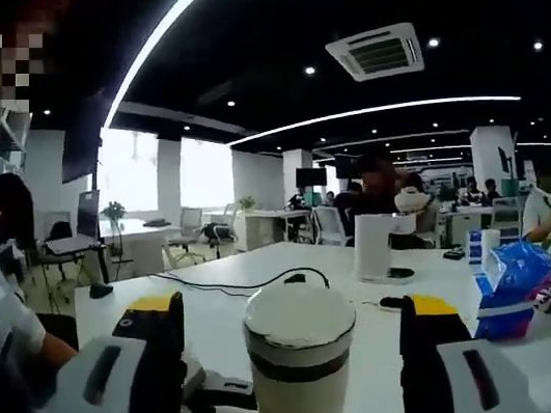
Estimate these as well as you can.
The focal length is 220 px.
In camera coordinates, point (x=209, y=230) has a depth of 3107 mm.
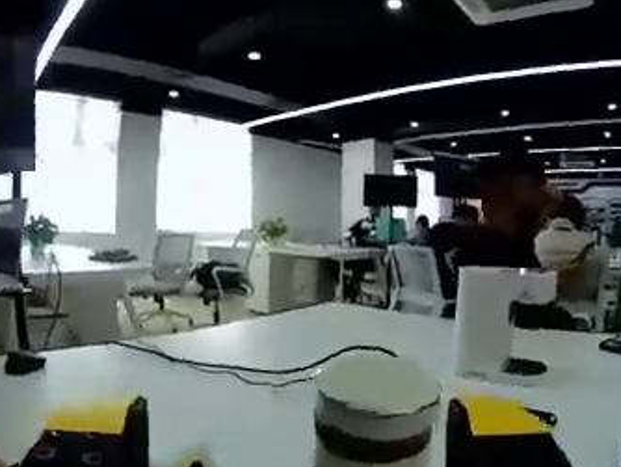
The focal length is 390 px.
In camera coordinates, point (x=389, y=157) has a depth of 6232 mm.
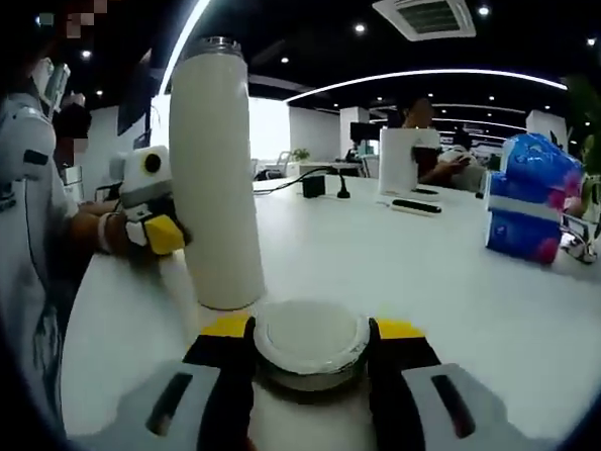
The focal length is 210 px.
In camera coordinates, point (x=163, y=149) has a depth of 207 mm.
